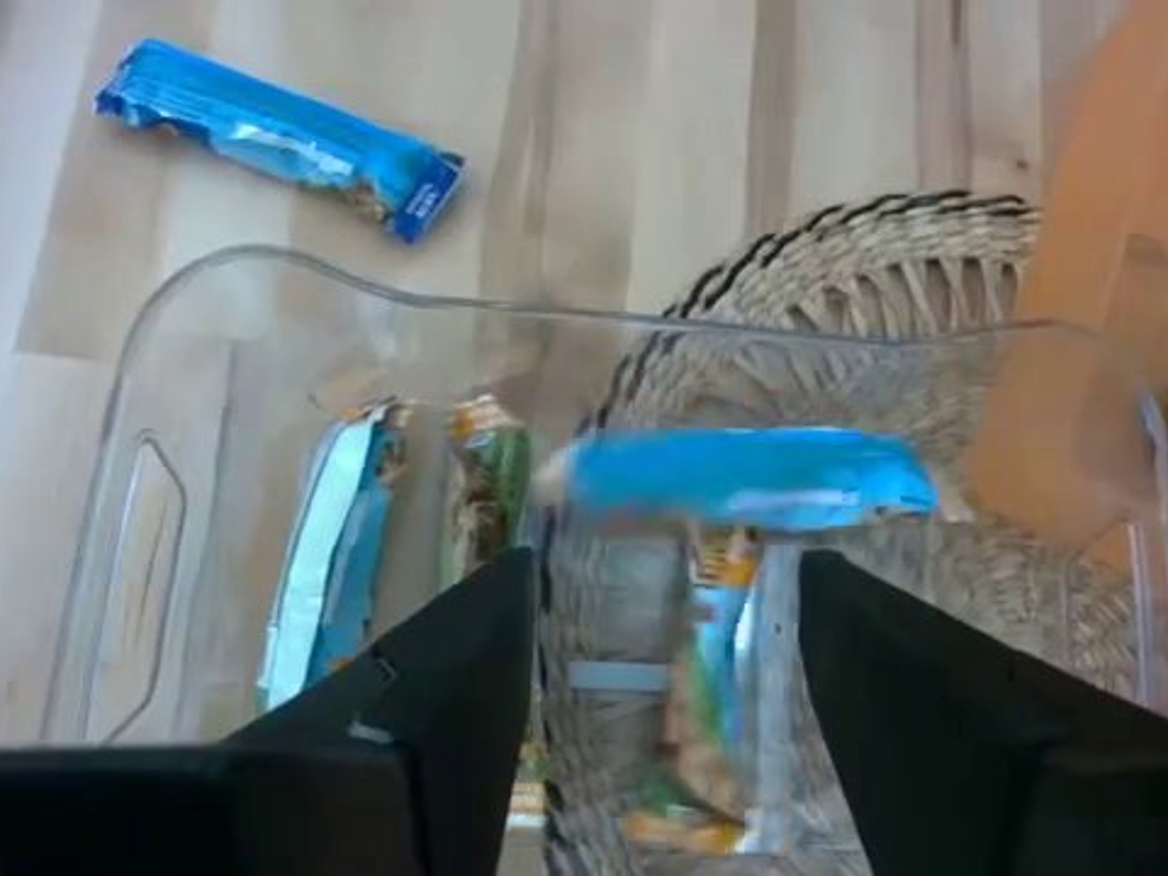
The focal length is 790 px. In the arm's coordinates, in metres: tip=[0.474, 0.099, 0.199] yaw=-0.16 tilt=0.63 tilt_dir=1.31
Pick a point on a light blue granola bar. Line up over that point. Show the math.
Light blue granola bar: pixel (748, 475)
Spot straight below the gripper: (591, 638)
Offset right in the picture ≈ 0.046 m
Offset up in the picture ≈ 0.047 m
Picture right, in the arm's axes = (cos(yaw), sin(yaw)) = (cos(-0.16), sin(-0.16)) = (0.987, -0.159)
Picture up, in the arm's axes = (-sin(yaw), cos(yaw)) = (0.159, 0.987)
Move = offset right × picture right + offset up × picture up = 0.046 × (0.987, -0.159) + 0.047 × (0.159, 0.987) = (0.053, 0.039) m
Target = tip + move = (0.474, 0.099) + (0.053, 0.039) = (0.527, 0.138) m
Length of the move = √(0.053² + 0.039²) = 0.066 m
Lined up already (within 0.02 m)? 0.066 ≥ 0.02, so no
